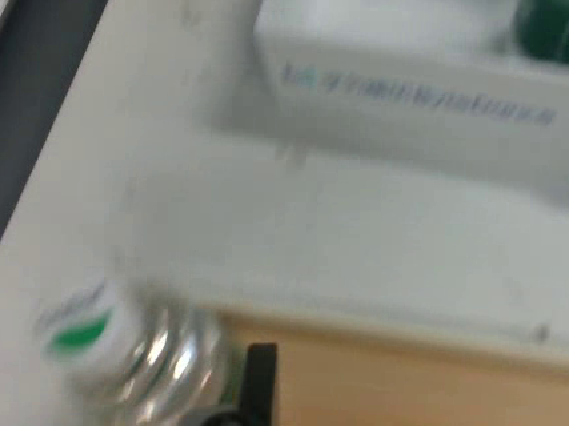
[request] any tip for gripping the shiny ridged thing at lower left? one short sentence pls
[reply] Grip it gently around its ridged sides and get a sharper view first, since it's blurry here.
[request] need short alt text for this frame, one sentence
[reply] Blurry close-up of a pale surface with a shiny ridged object at lower left and a white box with printed text at the top.
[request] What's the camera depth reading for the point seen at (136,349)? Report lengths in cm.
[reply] About 28.4cm.
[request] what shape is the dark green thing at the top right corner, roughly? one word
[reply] Cylindrical
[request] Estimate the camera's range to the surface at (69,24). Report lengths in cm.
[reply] It's 55.7cm away.
